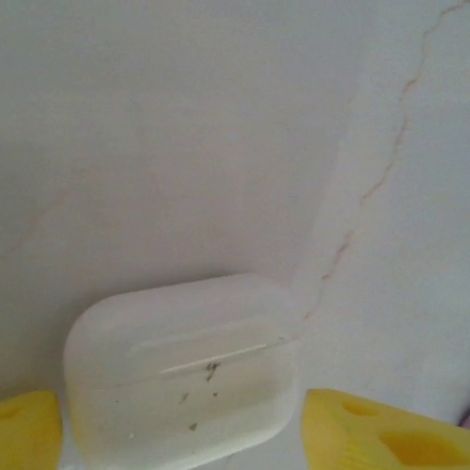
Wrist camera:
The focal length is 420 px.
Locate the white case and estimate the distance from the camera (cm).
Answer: (182, 378), 8.8cm
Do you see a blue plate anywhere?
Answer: No
